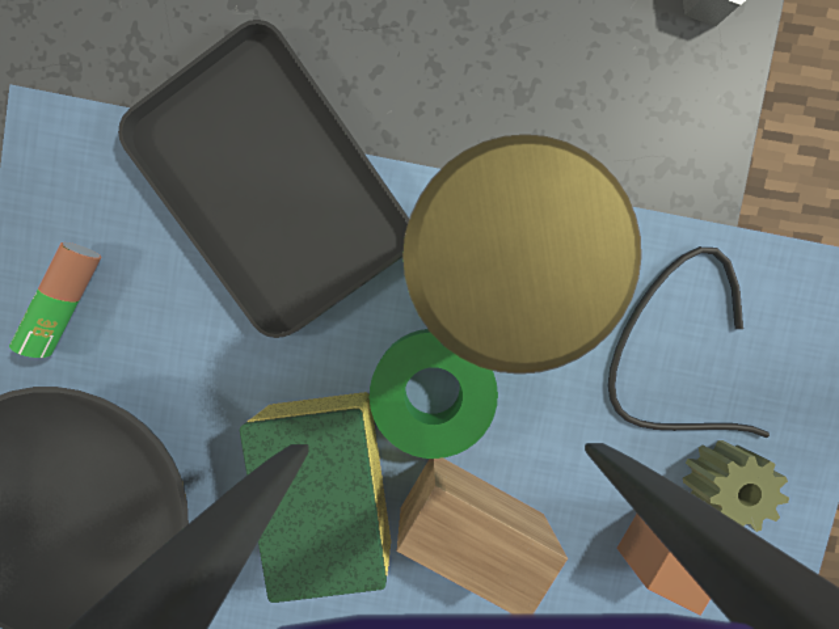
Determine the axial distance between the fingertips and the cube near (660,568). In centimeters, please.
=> That'd be 5.0 cm.
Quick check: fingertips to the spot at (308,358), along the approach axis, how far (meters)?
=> Around 0.085 m to go.
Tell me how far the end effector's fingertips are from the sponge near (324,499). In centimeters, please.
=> I'd put it at 8.9 cm.
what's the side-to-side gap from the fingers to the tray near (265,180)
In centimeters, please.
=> My estimate is 9.8 cm to the left.
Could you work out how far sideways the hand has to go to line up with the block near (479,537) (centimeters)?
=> It's 2.0 cm to the right.
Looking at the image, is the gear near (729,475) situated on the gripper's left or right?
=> Right, judging by the image.
